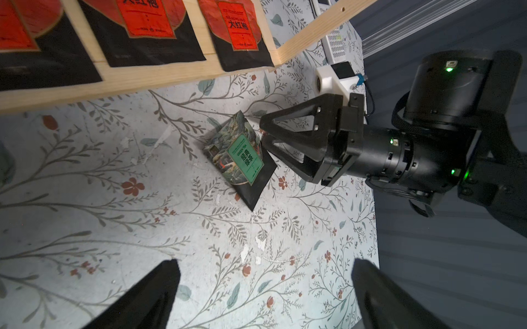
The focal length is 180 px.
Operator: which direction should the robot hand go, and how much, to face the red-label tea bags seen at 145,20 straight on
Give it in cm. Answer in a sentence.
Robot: Lining up the fingers on the red-label tea bags seen at 145,20 means moving them 9.2cm to the left and 11.7cm up.
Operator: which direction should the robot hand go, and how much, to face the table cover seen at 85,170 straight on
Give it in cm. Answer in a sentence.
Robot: Lining up the fingers on the table cover seen at 85,170 means moving them 12.7cm to the left and 2.5cm up.
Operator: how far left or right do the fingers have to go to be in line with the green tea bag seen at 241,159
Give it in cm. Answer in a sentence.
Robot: The sideways correction needed to align the end effector with the green tea bag seen at 241,159 is 2.6cm to the left.
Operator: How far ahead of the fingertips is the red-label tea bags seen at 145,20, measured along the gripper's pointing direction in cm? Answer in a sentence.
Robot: The red-label tea bags seen at 145,20 lie ahead of the gripper tips, along the gripper axis, by 11.3cm.
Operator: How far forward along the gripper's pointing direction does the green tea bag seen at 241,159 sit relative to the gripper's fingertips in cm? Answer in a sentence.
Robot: Measured along the approach axis, the fingertips are short of the green tea bag seen at 241,159 by 13.0cm.
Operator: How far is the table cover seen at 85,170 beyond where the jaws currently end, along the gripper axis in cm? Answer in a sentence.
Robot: Only counting the approach direction, the table cover seen at 85,170 is forward of the fingertip plane by 5.3cm.
